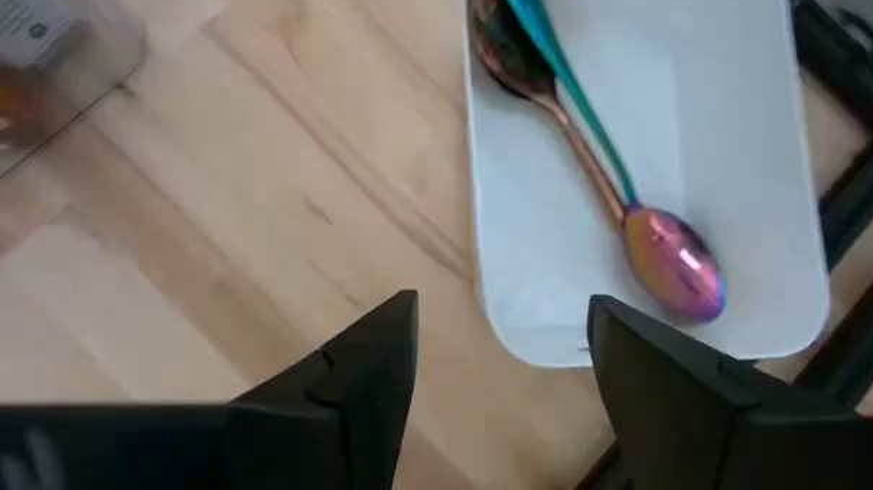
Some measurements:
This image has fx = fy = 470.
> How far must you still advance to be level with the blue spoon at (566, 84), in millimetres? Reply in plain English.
The approach-axis offset between the TCP and the blue spoon at (566, 84) is 172 millimetres.
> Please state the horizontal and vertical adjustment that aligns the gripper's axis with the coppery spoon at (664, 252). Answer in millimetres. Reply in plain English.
To line the gripper up with the coppery spoon at (664, 252) in its own frame, it should move 90 millimetres to the right and 36 millimetres down.
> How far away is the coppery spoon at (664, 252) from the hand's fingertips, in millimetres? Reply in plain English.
The coppery spoon at (664, 252) lies roughly 154 millimetres from the fingertips.
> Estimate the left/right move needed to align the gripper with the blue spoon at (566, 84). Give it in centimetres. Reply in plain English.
The lateral move that lines the hand up with the blue spoon at (566, 84) is 4.6 centimetres to the right.
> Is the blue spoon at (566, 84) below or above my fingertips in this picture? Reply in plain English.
The blue spoon at (566, 84) appears above the fingertips in the picture.
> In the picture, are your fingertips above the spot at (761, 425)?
Yes.
